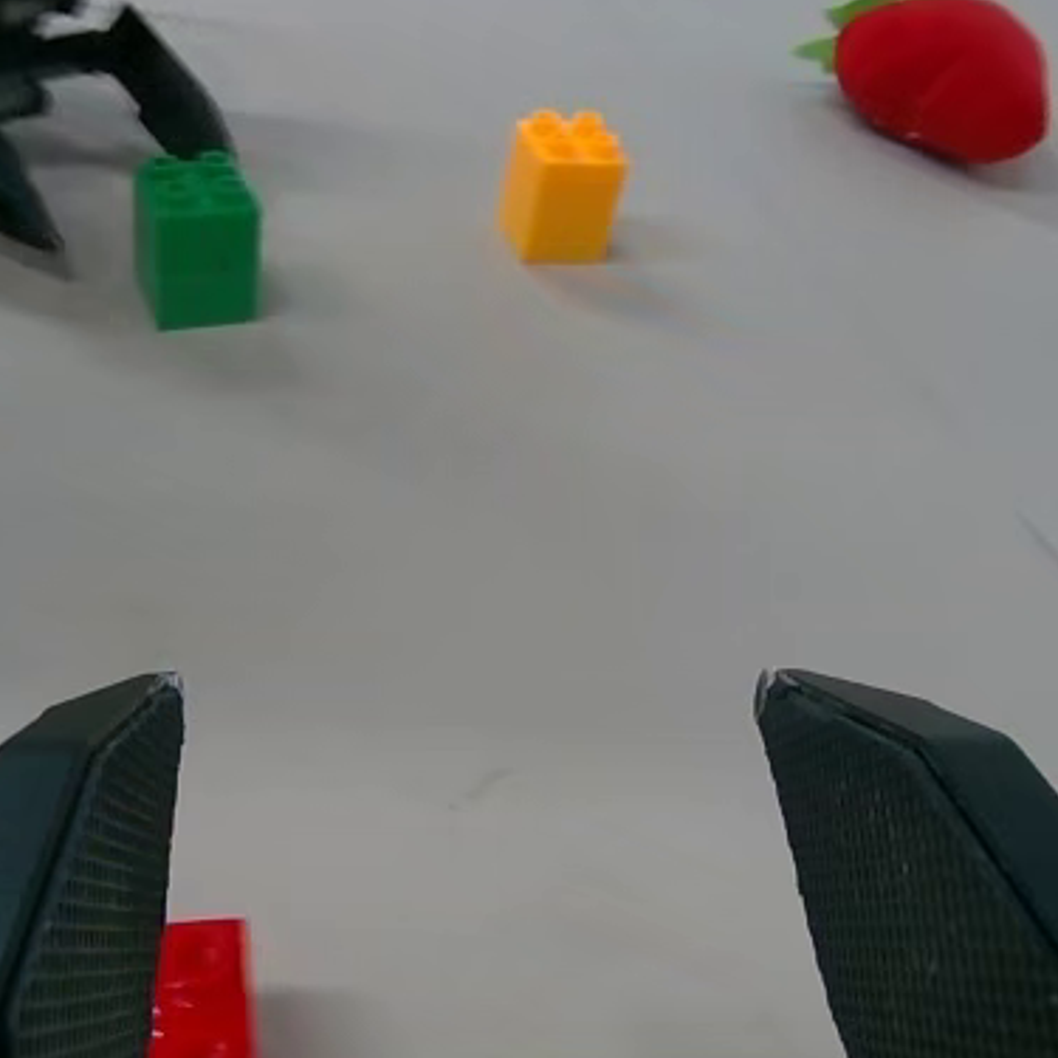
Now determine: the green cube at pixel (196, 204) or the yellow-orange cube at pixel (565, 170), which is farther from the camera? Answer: The yellow-orange cube is farther.
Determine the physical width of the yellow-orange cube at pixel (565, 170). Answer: It measures about 0.040 m.
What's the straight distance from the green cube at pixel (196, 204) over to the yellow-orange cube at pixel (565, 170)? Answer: Somewhere around 0.131 m.
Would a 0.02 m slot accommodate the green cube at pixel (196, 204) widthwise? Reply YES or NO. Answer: NO.
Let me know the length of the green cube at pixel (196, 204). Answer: Approximately 0.050 m.
